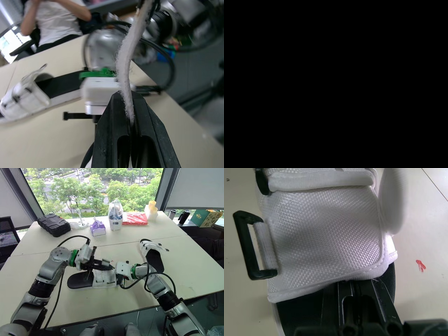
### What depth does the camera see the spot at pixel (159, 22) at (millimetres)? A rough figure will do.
~227 mm

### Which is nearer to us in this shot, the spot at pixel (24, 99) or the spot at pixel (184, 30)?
The spot at pixel (184, 30)

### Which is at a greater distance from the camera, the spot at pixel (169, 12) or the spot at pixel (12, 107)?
The spot at pixel (12, 107)

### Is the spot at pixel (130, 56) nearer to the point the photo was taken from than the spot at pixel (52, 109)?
Yes

